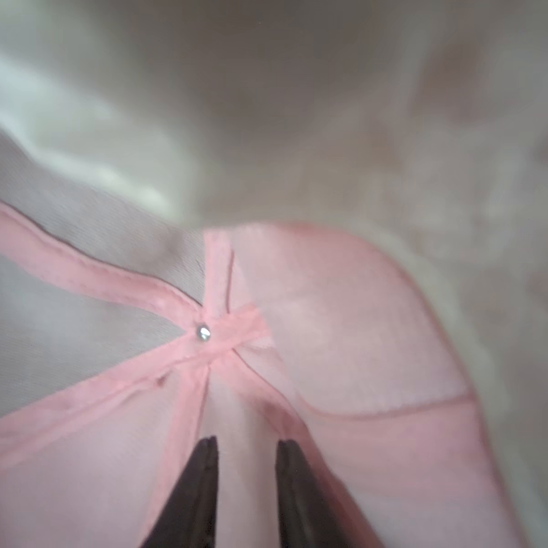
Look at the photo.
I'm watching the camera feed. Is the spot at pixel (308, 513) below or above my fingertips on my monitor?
Below.
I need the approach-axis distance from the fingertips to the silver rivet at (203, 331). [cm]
Around 4.4 cm.
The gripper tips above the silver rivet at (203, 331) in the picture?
No.
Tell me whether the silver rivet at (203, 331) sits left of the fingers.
Yes.
